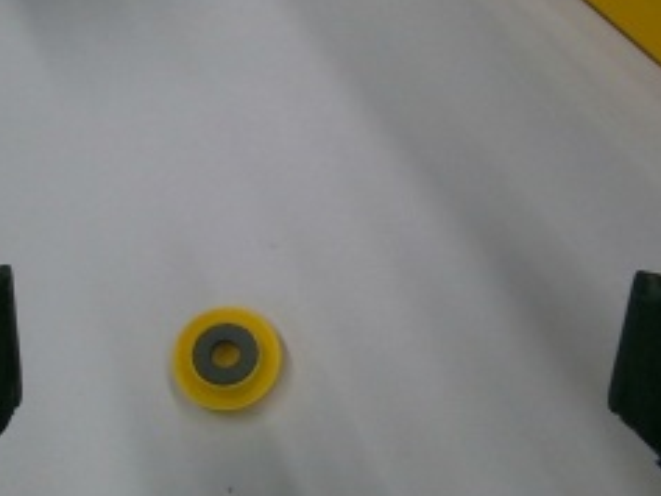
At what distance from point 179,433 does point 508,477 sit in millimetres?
85

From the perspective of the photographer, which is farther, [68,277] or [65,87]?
[65,87]

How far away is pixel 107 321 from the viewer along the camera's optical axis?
6.85 inches

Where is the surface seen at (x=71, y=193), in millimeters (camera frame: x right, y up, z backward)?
(-88, 19, -197)

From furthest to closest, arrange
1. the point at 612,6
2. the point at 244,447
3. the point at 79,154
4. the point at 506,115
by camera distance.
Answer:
the point at 612,6
the point at 506,115
the point at 79,154
the point at 244,447

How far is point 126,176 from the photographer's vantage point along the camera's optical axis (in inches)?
7.95

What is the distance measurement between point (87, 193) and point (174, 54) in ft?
0.238

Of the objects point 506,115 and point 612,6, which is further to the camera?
point 612,6

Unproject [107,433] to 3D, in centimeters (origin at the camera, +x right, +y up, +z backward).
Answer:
(-6.0, -5.0, -15.7)

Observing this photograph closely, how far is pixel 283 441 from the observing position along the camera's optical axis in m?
0.160

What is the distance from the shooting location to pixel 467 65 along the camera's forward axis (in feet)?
0.785

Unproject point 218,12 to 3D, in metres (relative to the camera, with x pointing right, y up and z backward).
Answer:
(-0.047, 0.099, -0.249)

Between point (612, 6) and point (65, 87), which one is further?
point (612, 6)

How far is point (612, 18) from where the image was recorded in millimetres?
253

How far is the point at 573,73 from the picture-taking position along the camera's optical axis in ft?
0.785

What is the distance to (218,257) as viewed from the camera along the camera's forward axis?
0.616 feet

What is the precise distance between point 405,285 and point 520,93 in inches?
3.72

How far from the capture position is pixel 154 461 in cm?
15.5

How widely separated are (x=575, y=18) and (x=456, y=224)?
0.118 metres

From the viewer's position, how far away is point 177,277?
0.601 ft

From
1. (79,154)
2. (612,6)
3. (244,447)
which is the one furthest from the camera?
(612,6)

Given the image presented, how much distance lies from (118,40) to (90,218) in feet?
0.289

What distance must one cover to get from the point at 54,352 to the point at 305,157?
10.3 cm
